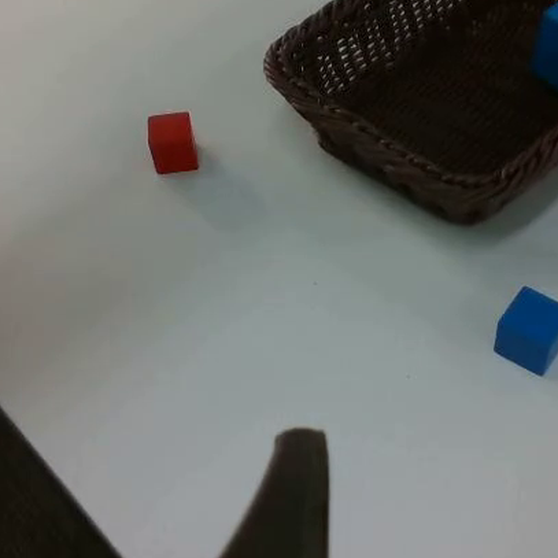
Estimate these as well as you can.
lens-to-basket distance	492 millimeters.
nearer of the small blue block at pixel (534, 328) and the red block at pixel (172, 143)	The small blue block.
the red block at pixel (172, 143) width estimate	31 millimeters.
3D distance between the red block at pixel (172, 143) and the basket at pixel (395, 156)	165 millimeters.
